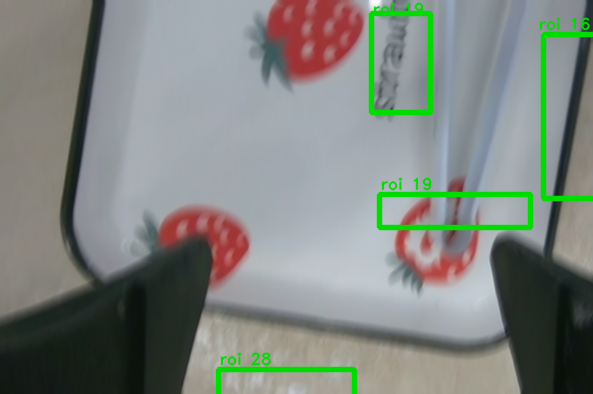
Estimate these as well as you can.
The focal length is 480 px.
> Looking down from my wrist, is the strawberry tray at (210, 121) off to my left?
yes
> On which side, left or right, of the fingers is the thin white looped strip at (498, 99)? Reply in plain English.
Right, that's it.
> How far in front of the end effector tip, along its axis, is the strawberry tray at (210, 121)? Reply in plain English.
It's 4.7 inches.
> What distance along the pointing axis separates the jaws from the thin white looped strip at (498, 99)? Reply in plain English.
5.1 inches or so.
